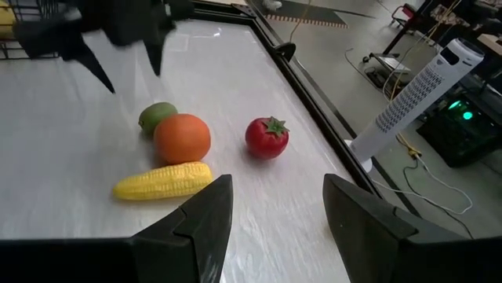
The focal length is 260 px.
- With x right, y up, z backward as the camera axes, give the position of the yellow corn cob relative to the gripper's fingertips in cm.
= (-10.8, -2.9, -20.7)
